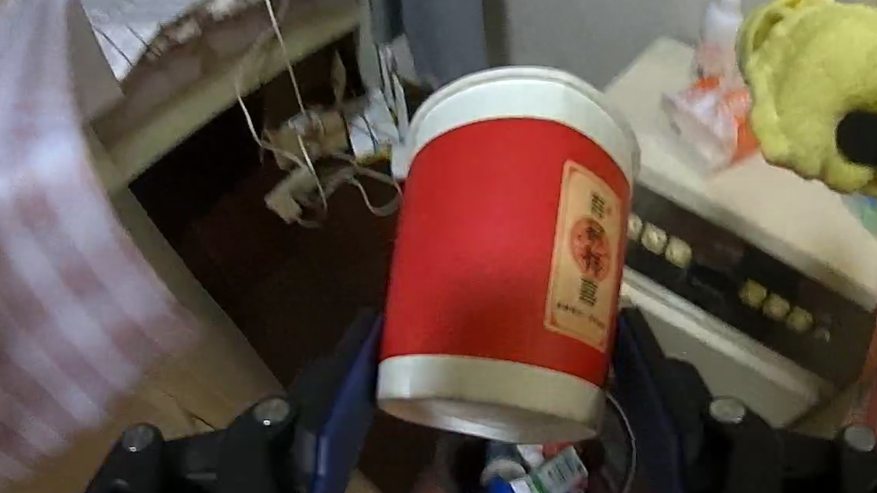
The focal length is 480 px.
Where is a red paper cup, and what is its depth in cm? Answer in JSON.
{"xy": [512, 226], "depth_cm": 9.9}
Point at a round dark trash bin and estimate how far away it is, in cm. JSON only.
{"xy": [608, 456], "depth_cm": 61.9}
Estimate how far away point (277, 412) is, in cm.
7.3
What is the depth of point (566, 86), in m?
0.118
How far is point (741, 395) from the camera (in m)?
0.564
